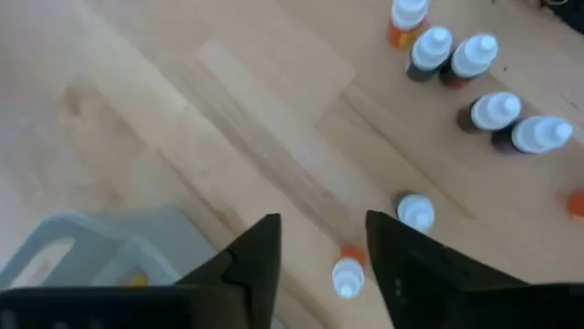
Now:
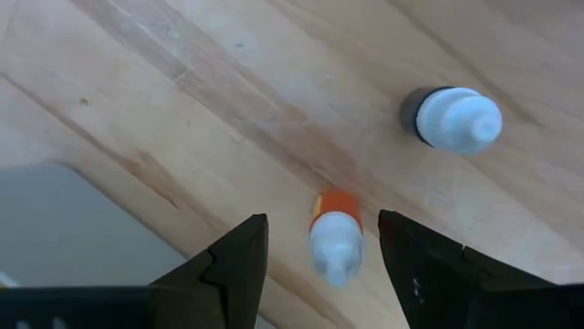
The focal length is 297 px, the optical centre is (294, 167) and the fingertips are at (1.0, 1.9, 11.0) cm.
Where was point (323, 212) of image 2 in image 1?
[341, 257]
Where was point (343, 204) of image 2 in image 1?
[353, 254]
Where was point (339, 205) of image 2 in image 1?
[351, 254]
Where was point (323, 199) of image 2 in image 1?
[341, 250]
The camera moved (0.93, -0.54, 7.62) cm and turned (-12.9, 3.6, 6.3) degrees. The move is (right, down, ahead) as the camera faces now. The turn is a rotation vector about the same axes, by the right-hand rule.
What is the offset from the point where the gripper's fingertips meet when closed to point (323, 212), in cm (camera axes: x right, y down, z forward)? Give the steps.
Match in image 1: (341, 257)
Lens distortion: small
With the camera's turn undone = (341, 257) rotated by (12.9, -3.6, -6.3) degrees = (326, 183)
Shift in y = 183 - 212 = -29 px
Pixels from centre = 183 - 167 = 16 px
Depth = (focal length · move down - pixels from centre · move ahead) / shift = (297 · (-0.54) - 16 · 7.62) / (-29) = (-160.38 - 121.92) / (-29) = -282.3 / (-29) = 9.7 cm
Right of the camera = (x - centre x) · depth / focal length = (323 - 294) · 9.7 / 297 = 0.9 cm
Down from the camera = (y - centre y) · depth / focal length = (212 - 167) · 9.7 / 297 = 1.5 cm
From the fingertips = (right, down, depth) - fingertips = (0.9, 1.5, 9.7) - (1.0, 1.9, 11.0) = (-0.1, -0.4, -1.3) cm
If I closed now, would that point be between the fingertips? yes
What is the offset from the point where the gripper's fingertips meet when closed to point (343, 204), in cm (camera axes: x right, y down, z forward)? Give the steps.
Match in image 1: (353, 254)
Lens distortion: small
With the camera's turn undone = (353, 254) rotated by (12.9, -3.6, -6.3) degrees = (337, 179)
Shift in y = 179 - 204 = -25 px
Pixels from centre = 179 - 167 = 12 px
Depth = (focal length · move down - pixels from centre · move ahead) / shift = (297 · (-0.54) - 12 · 7.62) / (-25) = (-160.38 - 91.44) / (-25) = -251.82 / (-25) = 10.1 cm
Right of the camera = (x - centre x) · depth / focal length = (343 - 294) · 10.1 / 297 = 1.7 cm
Down from the camera = (y - centre y) · depth / focal length = (204 - 167) · 10.1 / 297 = 1.3 cm
From the fingertips = (right, down, depth) - fingertips = (1.7, 1.3, 10.1) - (1.0, 1.9, 11.0) = (0.7, -0.6, -0.9) cm
If I closed now, would that point be between the fingertips? yes
